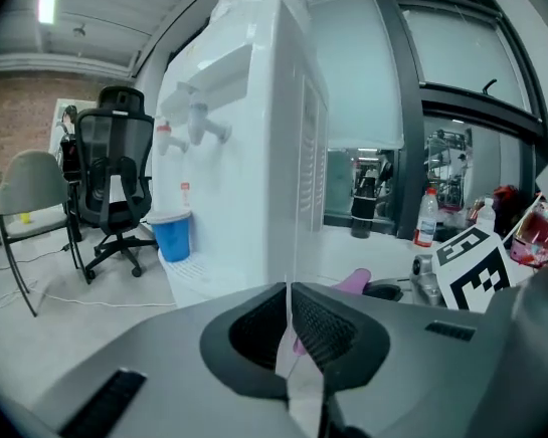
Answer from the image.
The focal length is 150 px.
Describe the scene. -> A white water dispenser stands in the middle of an indoor workspace, with a blue bucket at its front. Two chairs are on the left near a brick wall, and dark-framed windows are on the right above a cluttered white surface. Part of a grey gripper fills the bottom of the view.
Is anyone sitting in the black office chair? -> No, the black office chair is empty.
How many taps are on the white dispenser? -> Two taps.
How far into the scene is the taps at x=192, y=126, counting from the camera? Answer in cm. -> Roughly 14.6 cm from the viewpoint.
